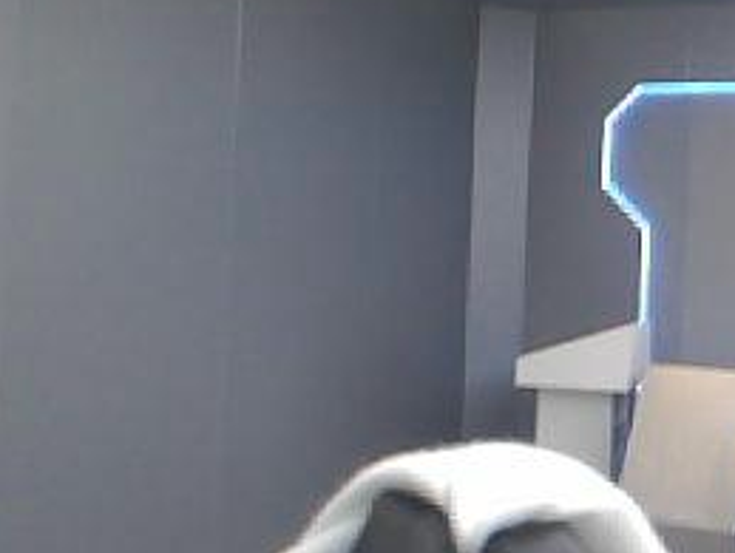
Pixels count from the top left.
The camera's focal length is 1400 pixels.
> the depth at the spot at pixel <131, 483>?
3.878 m
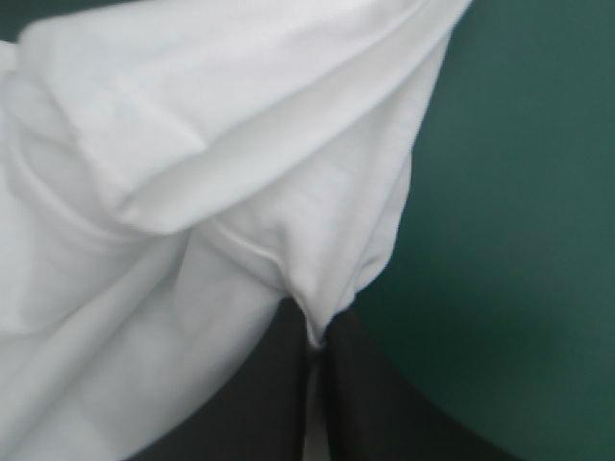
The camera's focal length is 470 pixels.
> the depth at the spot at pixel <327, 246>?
0.117 m
